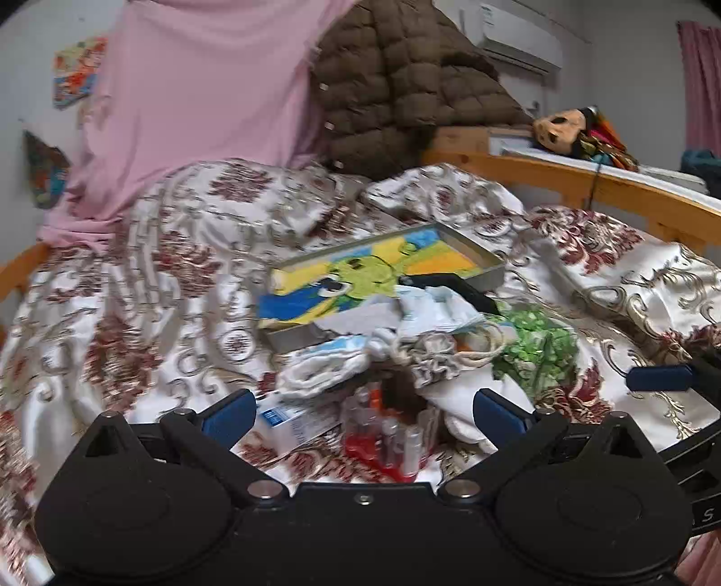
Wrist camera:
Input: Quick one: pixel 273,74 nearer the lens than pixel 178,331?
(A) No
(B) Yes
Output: A
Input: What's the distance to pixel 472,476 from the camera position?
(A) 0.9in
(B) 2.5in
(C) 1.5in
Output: B
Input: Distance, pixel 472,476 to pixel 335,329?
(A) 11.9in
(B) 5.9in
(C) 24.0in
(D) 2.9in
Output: A
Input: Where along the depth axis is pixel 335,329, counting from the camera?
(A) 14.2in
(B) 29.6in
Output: A
